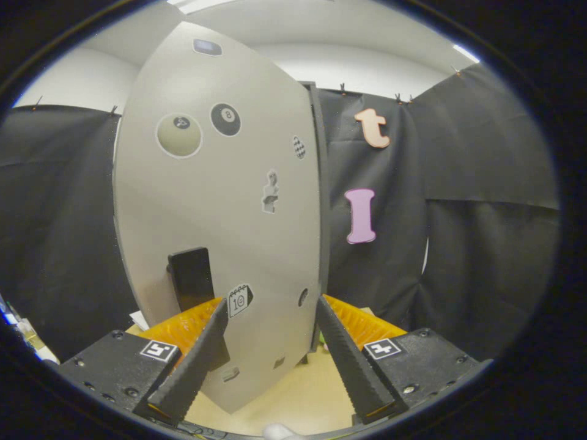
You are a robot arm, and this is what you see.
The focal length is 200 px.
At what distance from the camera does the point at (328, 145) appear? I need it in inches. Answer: 37.9 in
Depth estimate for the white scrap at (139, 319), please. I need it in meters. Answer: 0.518 m
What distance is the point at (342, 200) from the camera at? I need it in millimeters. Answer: 986 mm
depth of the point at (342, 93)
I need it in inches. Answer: 37.6 in
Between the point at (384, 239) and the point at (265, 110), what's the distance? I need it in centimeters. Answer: 99.3 cm
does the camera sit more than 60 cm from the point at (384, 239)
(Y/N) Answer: Y
